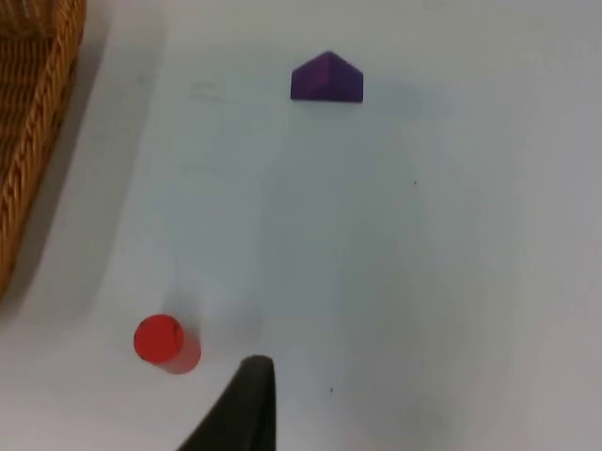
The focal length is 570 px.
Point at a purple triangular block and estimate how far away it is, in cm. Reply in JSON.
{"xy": [326, 79], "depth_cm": 44.1}
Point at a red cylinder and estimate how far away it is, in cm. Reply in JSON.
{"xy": [167, 347], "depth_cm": 33.1}
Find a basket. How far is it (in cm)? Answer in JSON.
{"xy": [40, 30], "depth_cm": 46.3}
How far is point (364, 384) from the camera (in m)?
0.384
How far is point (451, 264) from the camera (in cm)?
41.8
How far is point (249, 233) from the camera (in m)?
0.426
